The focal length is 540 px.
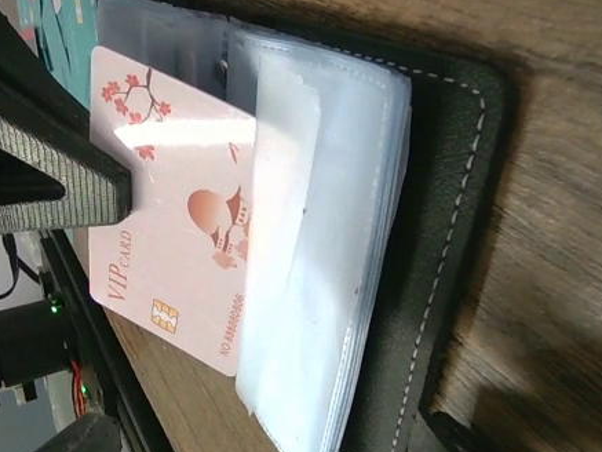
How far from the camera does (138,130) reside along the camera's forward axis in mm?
122

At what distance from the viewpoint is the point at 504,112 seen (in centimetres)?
7.7

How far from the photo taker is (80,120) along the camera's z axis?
132 mm

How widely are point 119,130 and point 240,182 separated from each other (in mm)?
33

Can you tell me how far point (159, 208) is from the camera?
0.13 metres

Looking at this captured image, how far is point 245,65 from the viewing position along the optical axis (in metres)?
0.12

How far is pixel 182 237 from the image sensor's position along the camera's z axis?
134mm

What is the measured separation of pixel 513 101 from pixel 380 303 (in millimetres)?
42

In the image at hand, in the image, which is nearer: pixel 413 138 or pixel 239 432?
pixel 413 138

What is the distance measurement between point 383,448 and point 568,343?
0.156 feet

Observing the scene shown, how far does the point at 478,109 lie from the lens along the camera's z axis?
0.257ft

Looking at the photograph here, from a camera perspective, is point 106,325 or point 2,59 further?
point 106,325

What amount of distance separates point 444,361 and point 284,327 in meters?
0.04

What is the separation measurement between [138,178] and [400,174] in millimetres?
70

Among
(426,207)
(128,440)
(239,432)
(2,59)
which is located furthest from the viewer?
(128,440)

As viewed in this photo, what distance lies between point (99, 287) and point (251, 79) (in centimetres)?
8.4

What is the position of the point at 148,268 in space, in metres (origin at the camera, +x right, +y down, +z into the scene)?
(-0.042, 0.012, 0.145)

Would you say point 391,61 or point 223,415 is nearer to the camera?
point 391,61

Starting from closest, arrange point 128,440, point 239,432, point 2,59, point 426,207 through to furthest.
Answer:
point 426,207, point 2,59, point 239,432, point 128,440

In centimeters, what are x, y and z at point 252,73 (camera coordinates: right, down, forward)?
(-1.0, -3.2, 11.4)

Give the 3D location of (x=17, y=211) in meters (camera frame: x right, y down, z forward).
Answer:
(-0.075, -0.004, 0.136)

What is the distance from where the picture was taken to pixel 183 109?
116mm

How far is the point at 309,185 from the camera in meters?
0.10
